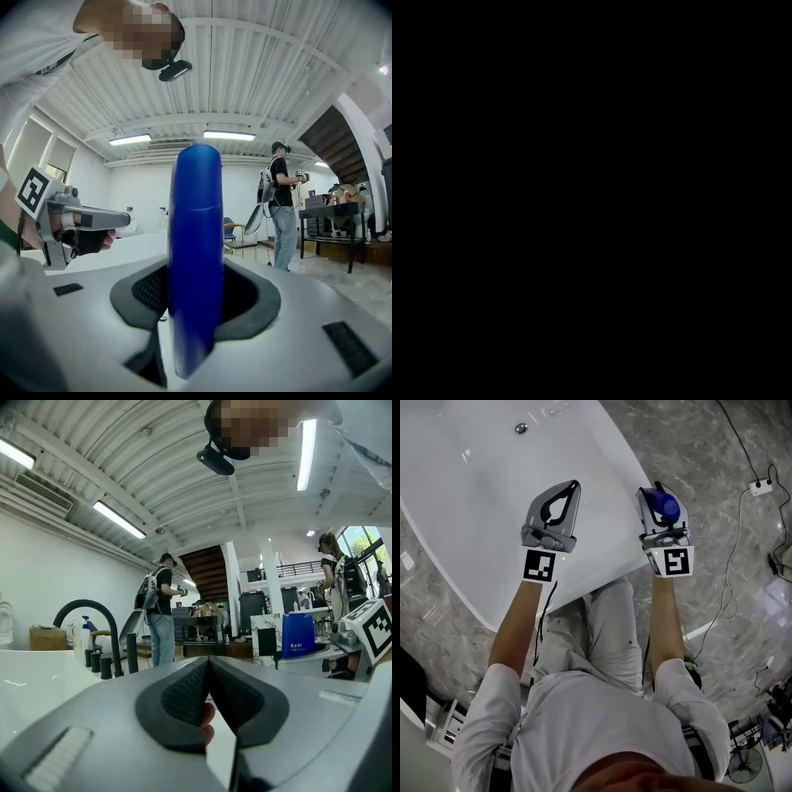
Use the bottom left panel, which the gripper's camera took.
Comparing how far the black faucet at [116, 648] and the spot at pixel [290, 583] are from the camera, the nearer is the black faucet at [116, 648].
Ranking the spot at pixel [161, 590] and the spot at pixel [264, 542] by depth, the farther comes out as the spot at pixel [264, 542].
Measured from the camera, the spot at pixel [287, 496] is 1.6 m away.
